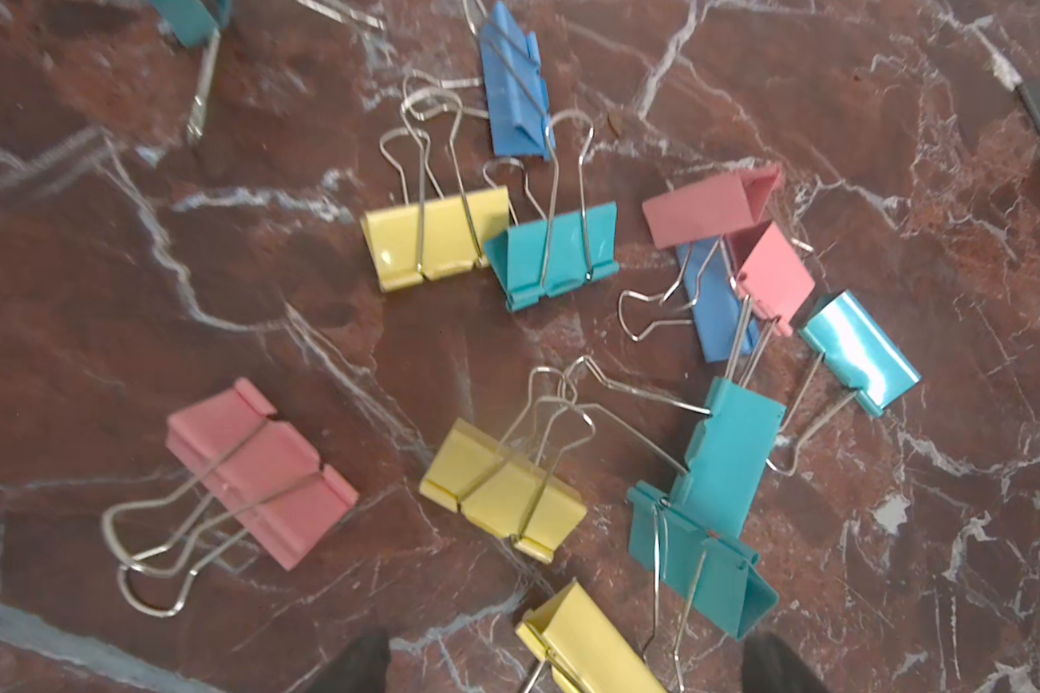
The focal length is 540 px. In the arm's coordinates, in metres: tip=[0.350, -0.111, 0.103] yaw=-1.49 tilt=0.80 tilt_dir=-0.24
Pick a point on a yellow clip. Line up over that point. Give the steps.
Yellow clip: at (599, 669)
Where the gripper would land: (473, 596)
Error right in the image ≈ 0.035 m
Error up in the image ≈ -0.019 m
Image right, in the arm's axes = (cos(yaw), sin(yaw)) = (cos(-1.49), sin(-1.49)) = (0.081, -0.997)
Image up, in the arm's axes = (-sin(yaw), cos(yaw)) = (0.997, 0.081)
Move = error right × image right + error up × image up = 0.035 × (0.081, -0.997) + (-0.019) × (0.997, 0.081) = (-0.016, -0.036) m
Target = tip + move = (0.350, -0.111) + (-0.016, -0.036) = (0.334, -0.147) m
Distance to move = √((-0.016)² + (-0.036)²) = 0.039 m
Lined up before moving (within 0.02 m)? 0.039 ≥ 0.02, so no
